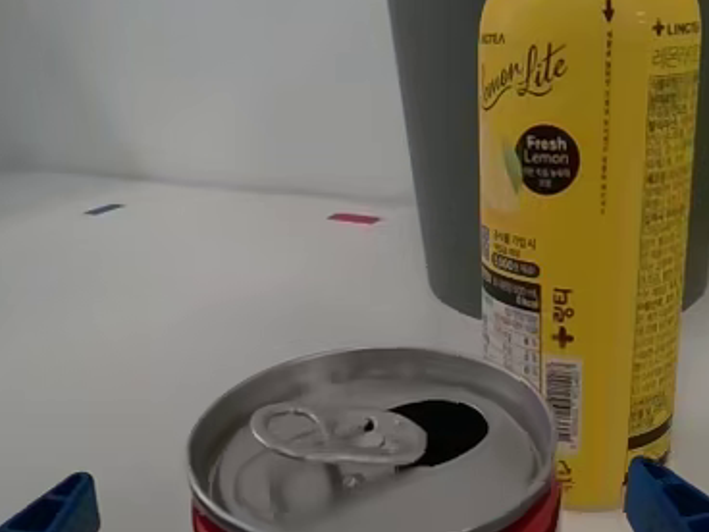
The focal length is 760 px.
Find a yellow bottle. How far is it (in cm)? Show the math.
Position in the image: (588, 66)
Opposite edges: (480, 156), (692, 156)
Size in pixels = 692 - 480 = 212 px
Physical size ≈ 6.1 cm
Distance = focal length · physical size / size in pixels = 760 · 6.1 / 212 = 21.9 cm
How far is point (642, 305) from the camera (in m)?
0.223
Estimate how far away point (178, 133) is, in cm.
75.0
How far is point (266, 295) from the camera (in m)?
0.458
